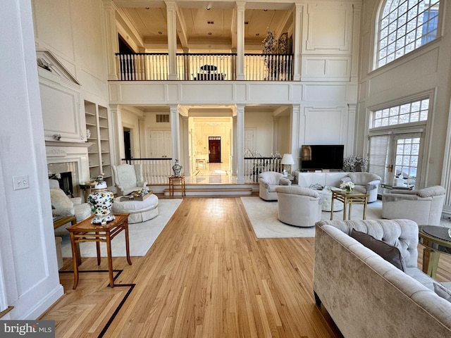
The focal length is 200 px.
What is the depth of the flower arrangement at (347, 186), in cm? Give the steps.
Endpoints: (339, 186), (354, 186)
Actual size ≈ 27.7 cm
Size in the image = 354 - 339 = 15 px
Distance from the camera = focal length · actual size / size in the image = 200 · 27.7 / 15 = 369.3 cm
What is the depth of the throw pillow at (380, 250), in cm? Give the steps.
Endpoints: (351, 230), (405, 266)
Actual size ≈ 45.1 cm
Size in the image = √((405 - 351)² + (266 - 230)²) = 65 px
Distance from the camera = focal length · actual size / size in the image = 200 · 45.1 / 65 = 138.8 cm
